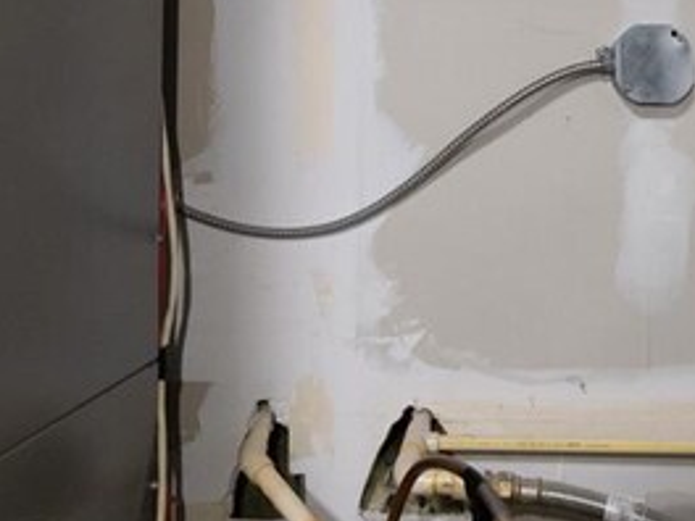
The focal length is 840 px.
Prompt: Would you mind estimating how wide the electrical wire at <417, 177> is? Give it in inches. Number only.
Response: 0.7

